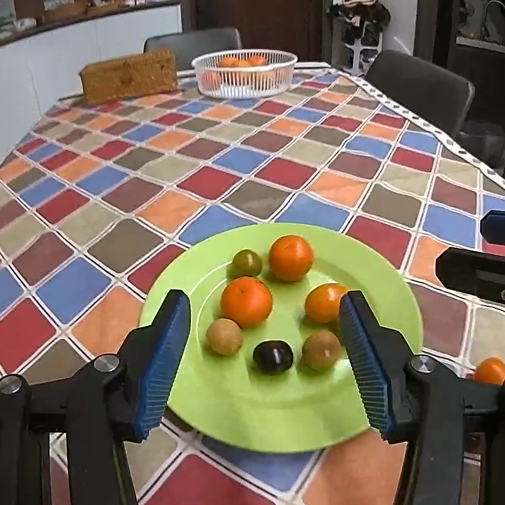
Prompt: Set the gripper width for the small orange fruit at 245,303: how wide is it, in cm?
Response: Approximately 3.9 cm.

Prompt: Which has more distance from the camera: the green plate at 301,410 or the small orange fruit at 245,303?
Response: The small orange fruit.

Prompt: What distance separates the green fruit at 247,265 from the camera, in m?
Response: Approximately 0.300 m.

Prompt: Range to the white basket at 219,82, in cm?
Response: Approximately 77.3 cm.

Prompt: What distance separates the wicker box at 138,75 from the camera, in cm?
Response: Approximately 80.0 cm.

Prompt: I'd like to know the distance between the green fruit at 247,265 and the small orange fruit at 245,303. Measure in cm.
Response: Approximately 5.3 cm.

